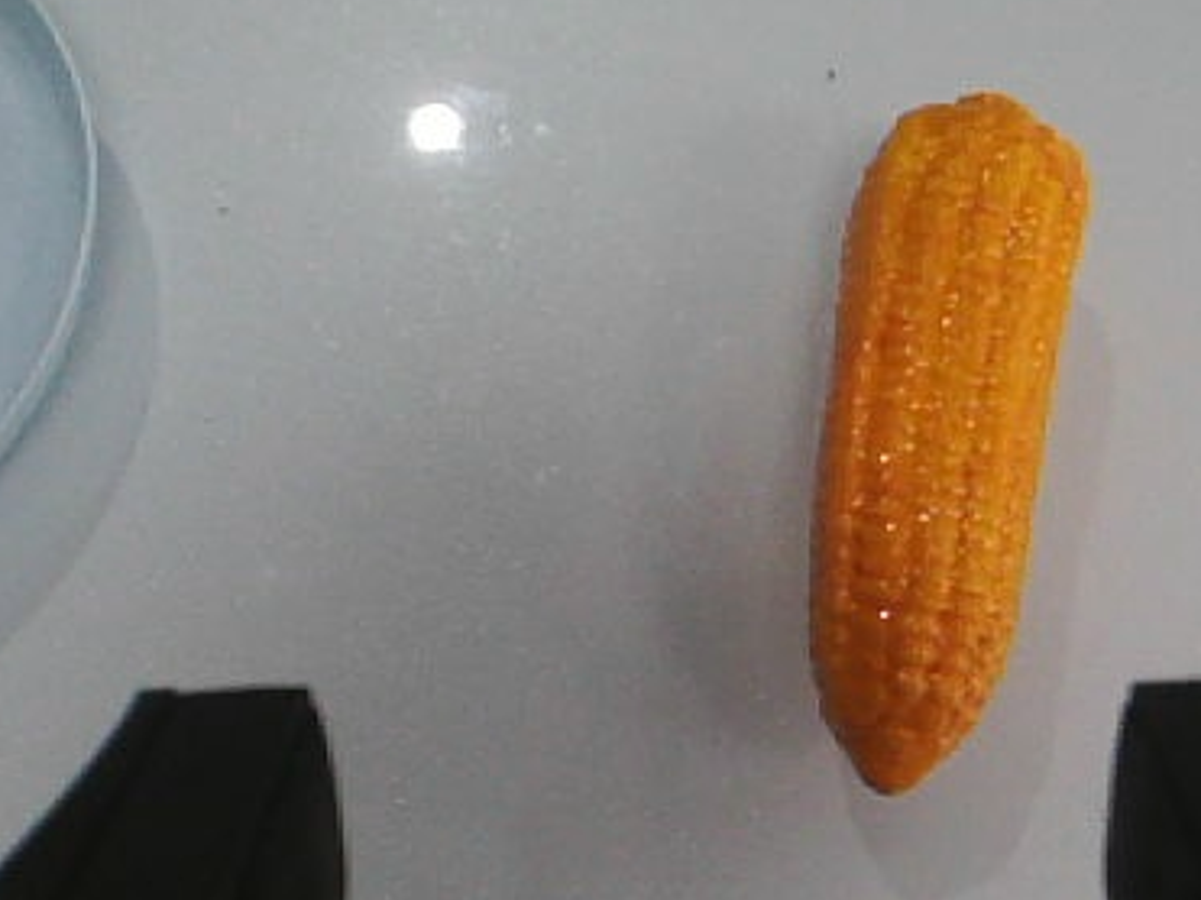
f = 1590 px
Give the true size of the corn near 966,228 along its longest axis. 0.135 meters
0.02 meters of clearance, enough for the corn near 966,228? no
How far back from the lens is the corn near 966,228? 0.304 meters
